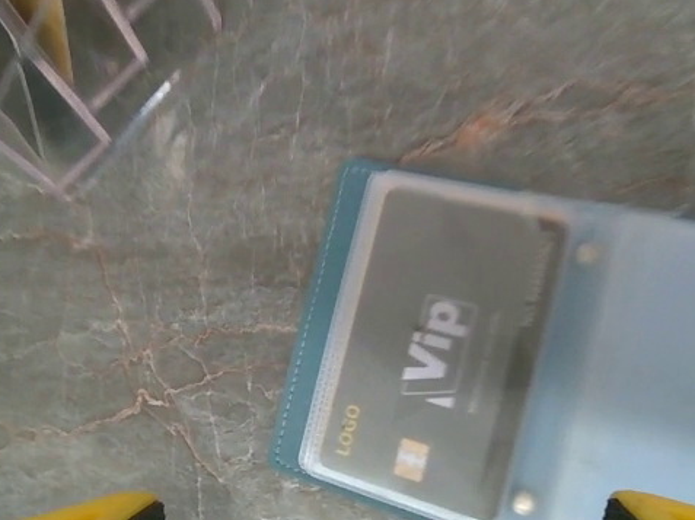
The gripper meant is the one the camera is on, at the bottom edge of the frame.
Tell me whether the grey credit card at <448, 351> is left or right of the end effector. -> For the grey credit card at <448, 351>, it's right.
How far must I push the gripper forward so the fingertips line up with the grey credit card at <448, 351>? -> About 3 inches.
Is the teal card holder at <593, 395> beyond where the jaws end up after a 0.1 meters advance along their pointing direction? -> No.
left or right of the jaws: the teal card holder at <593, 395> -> Easy: right.
